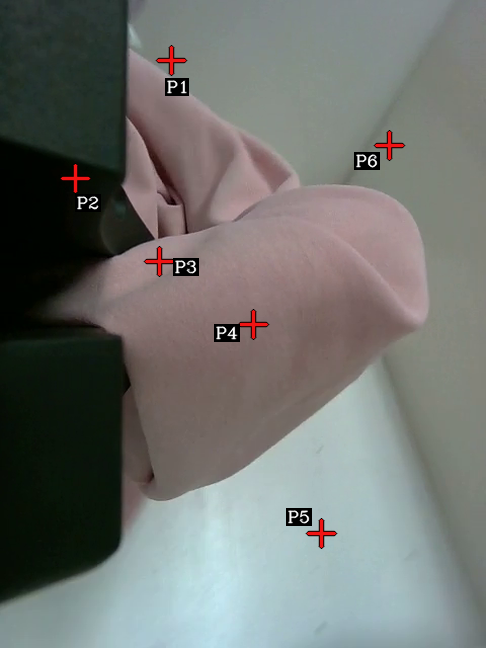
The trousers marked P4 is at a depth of 8 cm.
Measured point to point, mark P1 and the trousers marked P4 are 72 cm apart.
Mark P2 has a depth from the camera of 4 cm.
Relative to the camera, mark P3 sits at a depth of 8 cm.
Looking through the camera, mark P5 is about 49 cm away.
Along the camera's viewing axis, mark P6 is 73 cm out.
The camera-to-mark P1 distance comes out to 65 cm.
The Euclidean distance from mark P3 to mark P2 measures 5 cm.
